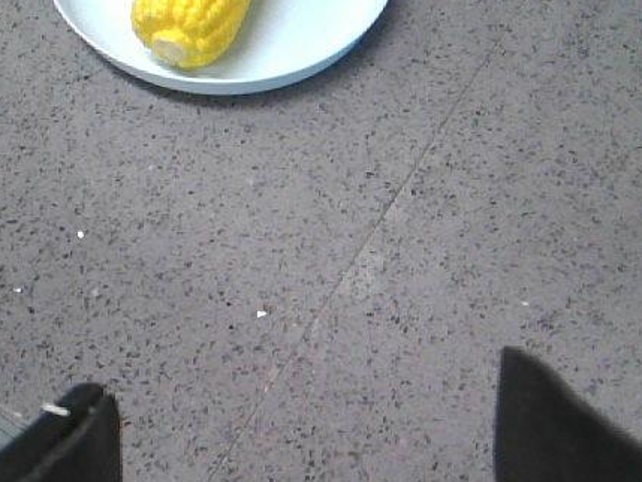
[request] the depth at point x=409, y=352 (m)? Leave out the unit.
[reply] 0.304
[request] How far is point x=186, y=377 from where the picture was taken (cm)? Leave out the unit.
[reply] 29.2
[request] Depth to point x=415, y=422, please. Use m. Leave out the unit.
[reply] 0.290
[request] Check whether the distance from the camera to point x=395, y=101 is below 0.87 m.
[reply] Yep.
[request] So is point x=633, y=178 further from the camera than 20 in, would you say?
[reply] Nope.
